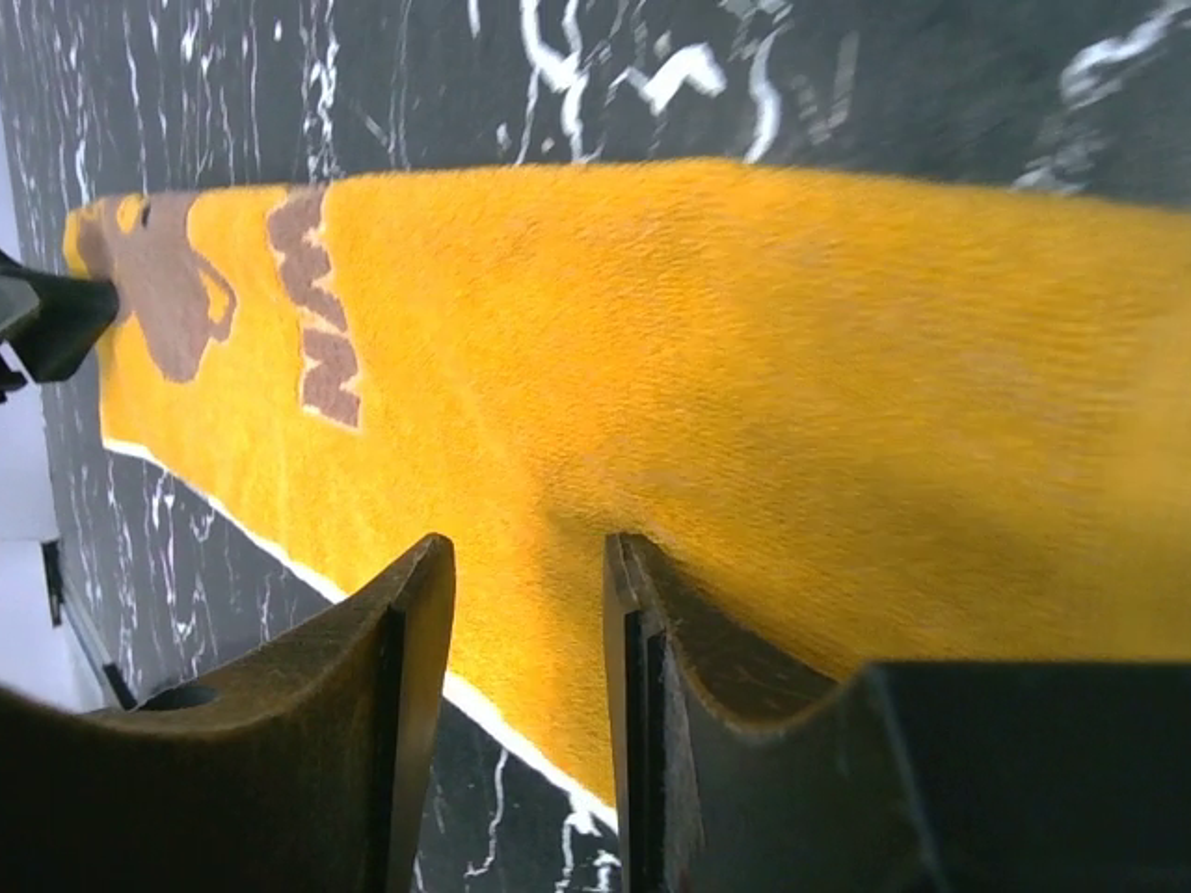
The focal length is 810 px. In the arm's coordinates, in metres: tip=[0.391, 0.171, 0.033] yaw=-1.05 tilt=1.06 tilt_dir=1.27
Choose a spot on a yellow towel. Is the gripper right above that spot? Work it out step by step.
Yellow towel: pixel (957, 410)
Going straight down, the gripper lands at: (580, 535)
Error right in the image ~ 0.071 m
Error up in the image ~ 0.032 m
Image right, in the arm's axes = (cos(yaw), sin(yaw)) = (cos(-1.05), sin(-1.05)) = (0.498, -0.867)
Image up, in the arm's axes = (-sin(yaw), cos(yaw)) = (0.867, 0.498)
Move = error right * image right + error up * image up = 0.071 * (0.498, -0.867) + 0.032 * (0.867, 0.498) = (0.063, -0.046) m
New position = tip + move = (0.391, 0.171) + (0.063, -0.046) = (0.454, 0.125) m
Distance to move = sqrt(0.063**2 + (-0.046)**2) = 0.078 m
Lined up (within 0.02 m)? 0.078 >= 0.02, so no
